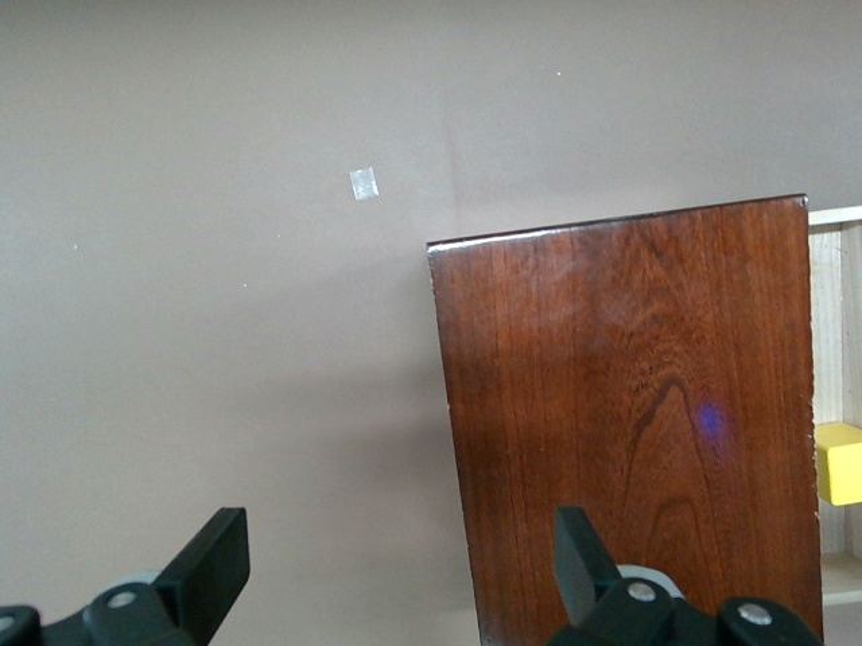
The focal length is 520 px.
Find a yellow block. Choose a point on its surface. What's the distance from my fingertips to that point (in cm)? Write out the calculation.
Where the fingertips would meet: pixel (402, 526), depth ≈ 16.4 cm
Yellow block: pixel (837, 438), depth ≈ 42.9 cm
Ahead = object depth - fingertip depth = 42.9 - 16.4 = 26.5 cm
Right of the fingertips ≈ 34.3 cm
Down from the fingertips ≈ 2.8 cm
Total distance = √(ahead² + right² + down²) = √(26.5² + 34.3² + 2.8²) = 43.4 cm
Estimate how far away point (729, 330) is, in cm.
35.1
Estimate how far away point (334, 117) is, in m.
0.529
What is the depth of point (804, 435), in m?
0.360
